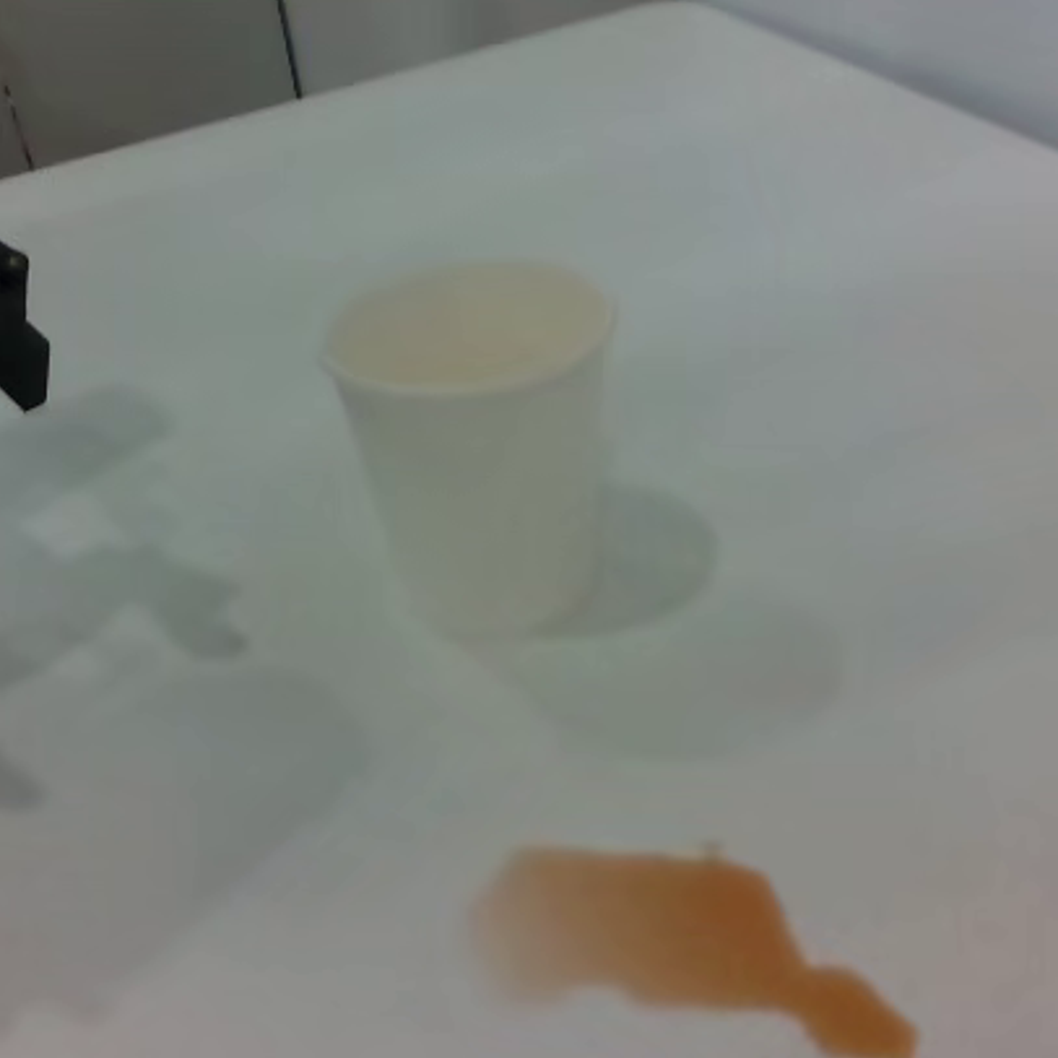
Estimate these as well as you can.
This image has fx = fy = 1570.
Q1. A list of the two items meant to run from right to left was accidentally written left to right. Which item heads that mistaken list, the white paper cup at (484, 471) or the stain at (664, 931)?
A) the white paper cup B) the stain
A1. A) the white paper cup

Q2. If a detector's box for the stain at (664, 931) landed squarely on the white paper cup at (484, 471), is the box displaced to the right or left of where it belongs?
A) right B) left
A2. B) left

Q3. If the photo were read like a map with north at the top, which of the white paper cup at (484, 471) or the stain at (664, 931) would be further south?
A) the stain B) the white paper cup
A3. A) the stain

